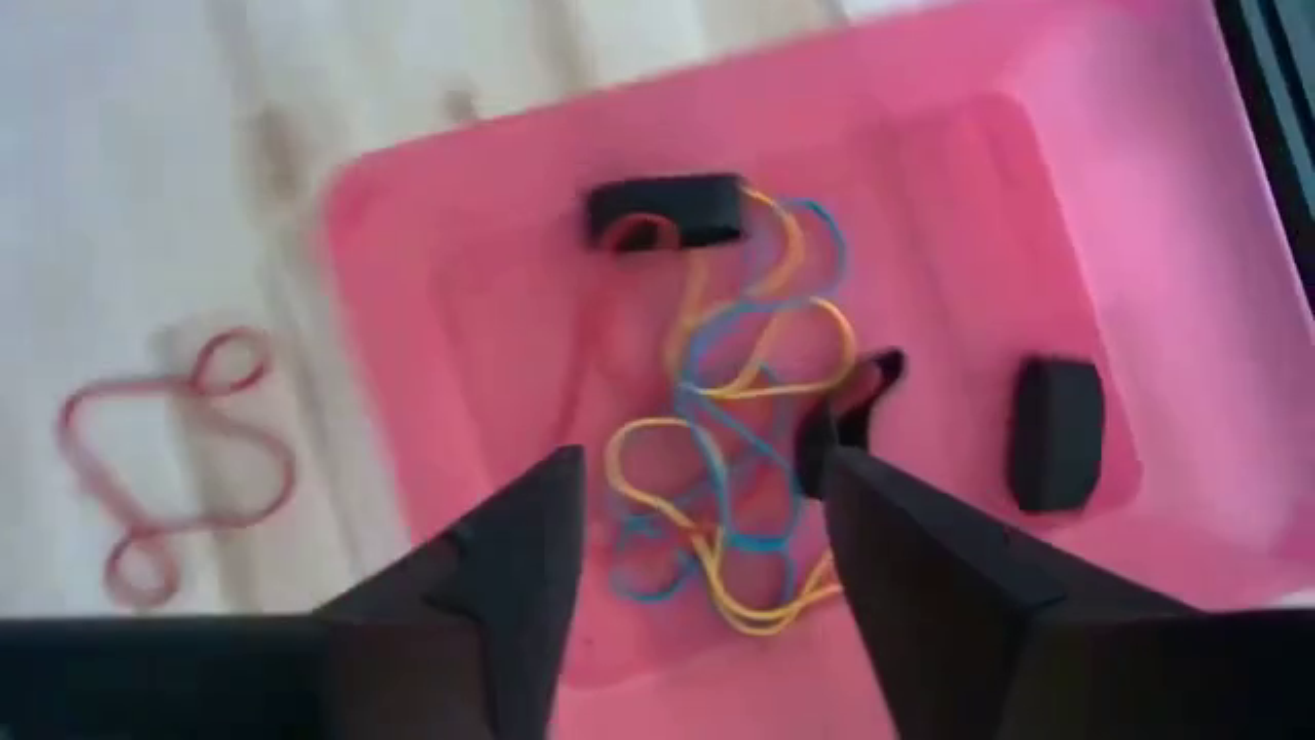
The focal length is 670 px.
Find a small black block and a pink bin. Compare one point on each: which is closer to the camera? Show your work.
Small black block: pixel (1057, 434), depth ≈ 22.8 cm
Pink bin: pixel (1011, 134), depth ≈ 25.4 cm
Compare the depths: 22.8 < 25.4
Answer: small black block
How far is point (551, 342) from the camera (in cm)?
24.0
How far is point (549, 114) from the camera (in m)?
0.18
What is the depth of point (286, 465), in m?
0.23
